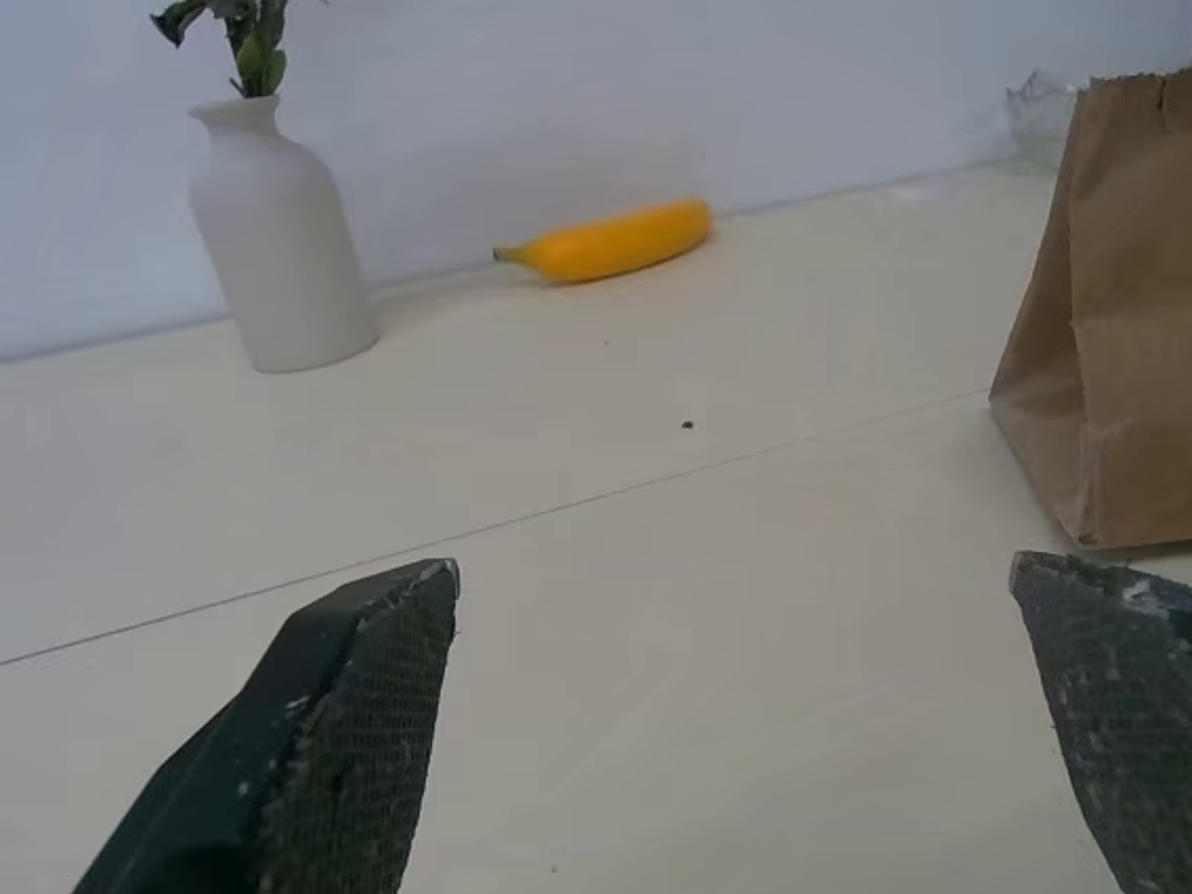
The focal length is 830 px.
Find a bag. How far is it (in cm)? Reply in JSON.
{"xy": [1167, 393], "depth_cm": 22.2}
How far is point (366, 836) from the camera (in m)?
0.073
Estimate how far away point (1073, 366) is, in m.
0.254
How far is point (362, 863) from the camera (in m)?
0.072
